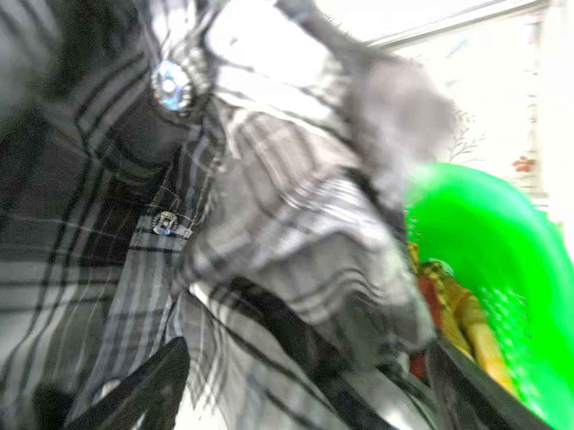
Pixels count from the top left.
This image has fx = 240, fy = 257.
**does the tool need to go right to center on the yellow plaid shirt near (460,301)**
yes

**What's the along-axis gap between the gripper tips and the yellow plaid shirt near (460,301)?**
75 millimetres

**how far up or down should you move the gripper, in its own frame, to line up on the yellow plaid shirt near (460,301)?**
down: 49 millimetres

